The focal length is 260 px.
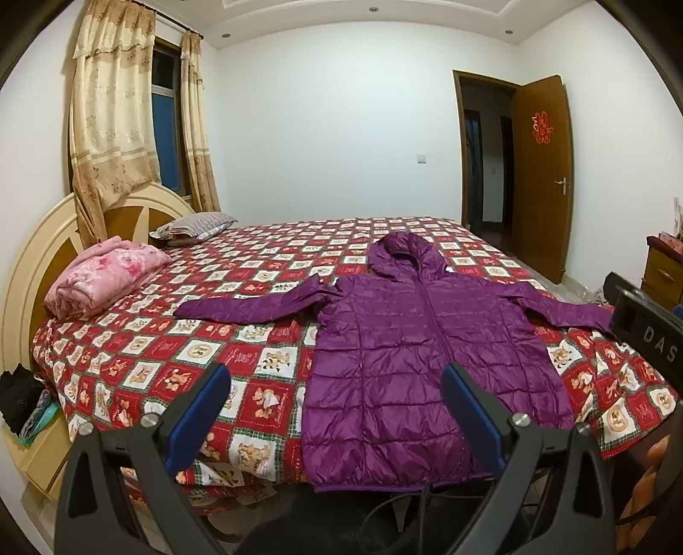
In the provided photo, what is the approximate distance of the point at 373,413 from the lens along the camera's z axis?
35.1 centimetres

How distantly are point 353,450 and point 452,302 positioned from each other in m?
0.419

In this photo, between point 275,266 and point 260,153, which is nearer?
point 275,266

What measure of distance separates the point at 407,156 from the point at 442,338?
2.463 meters

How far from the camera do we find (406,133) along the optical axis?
225.0cm

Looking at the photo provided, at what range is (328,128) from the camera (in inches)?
90.42

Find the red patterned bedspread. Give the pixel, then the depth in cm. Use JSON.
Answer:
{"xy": [238, 333], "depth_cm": 56.7}

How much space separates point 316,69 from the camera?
2016 mm

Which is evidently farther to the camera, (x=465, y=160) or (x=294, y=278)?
(x=465, y=160)

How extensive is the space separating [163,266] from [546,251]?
129.31 inches

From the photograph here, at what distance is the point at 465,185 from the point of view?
239.6cm

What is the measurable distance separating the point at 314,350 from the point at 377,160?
2438 millimetres

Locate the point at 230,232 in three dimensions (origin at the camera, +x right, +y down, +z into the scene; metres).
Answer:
(-0.767, -0.438, 1.798)

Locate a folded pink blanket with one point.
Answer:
(107, 273)

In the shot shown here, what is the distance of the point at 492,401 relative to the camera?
0.257 ft

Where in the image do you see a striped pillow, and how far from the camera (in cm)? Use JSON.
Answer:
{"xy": [197, 224], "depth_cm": 156.5}

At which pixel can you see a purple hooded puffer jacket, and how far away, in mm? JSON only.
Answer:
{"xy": [422, 354], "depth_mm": 429}

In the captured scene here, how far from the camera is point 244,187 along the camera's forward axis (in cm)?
258.2

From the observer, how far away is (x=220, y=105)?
2.169 meters

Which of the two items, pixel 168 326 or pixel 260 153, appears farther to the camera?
pixel 260 153

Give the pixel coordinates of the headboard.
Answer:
(34, 255)

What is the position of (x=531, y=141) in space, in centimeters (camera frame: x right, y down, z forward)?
(216.3, -164.1, 190.0)
